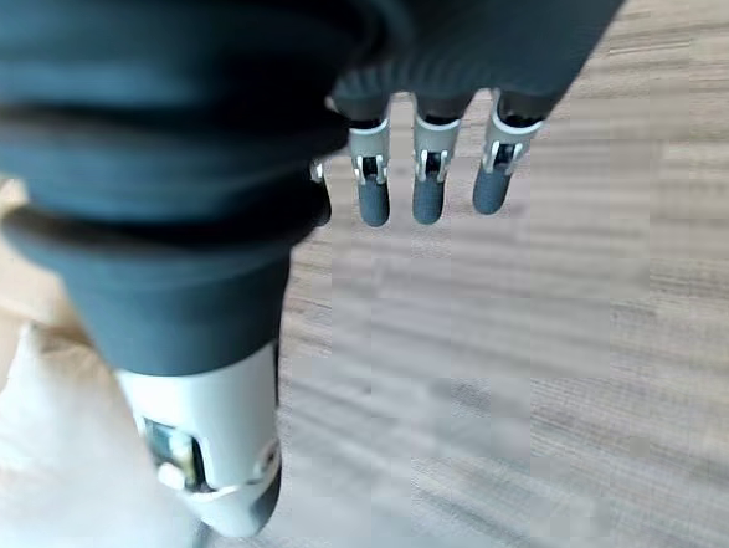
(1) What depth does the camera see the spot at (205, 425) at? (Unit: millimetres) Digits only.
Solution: 68
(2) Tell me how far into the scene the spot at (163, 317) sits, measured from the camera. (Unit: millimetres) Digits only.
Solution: 54
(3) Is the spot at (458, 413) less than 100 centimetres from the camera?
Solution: yep
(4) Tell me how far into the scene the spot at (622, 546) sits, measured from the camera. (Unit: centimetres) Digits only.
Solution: 45.1
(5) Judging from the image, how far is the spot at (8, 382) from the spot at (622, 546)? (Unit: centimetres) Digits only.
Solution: 85.1
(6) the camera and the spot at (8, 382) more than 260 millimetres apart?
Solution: yep
